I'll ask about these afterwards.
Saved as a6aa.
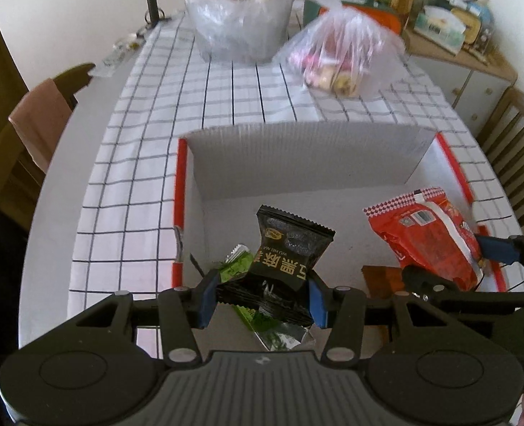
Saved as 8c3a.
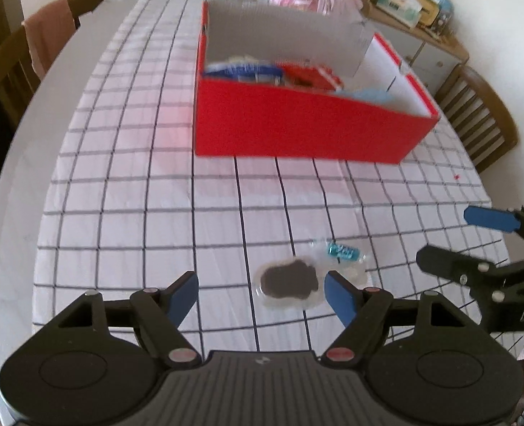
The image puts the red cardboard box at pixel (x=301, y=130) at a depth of 10.2 in.
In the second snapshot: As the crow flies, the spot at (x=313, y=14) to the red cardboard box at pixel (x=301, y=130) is 8.7 in.
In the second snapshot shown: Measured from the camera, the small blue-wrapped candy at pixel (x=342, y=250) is 10.3 in away.
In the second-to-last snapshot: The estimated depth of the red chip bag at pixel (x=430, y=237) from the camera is 6.5 in.
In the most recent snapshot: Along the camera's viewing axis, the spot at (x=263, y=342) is 8.4 in out.
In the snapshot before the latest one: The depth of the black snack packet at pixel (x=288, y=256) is 5.7 in.
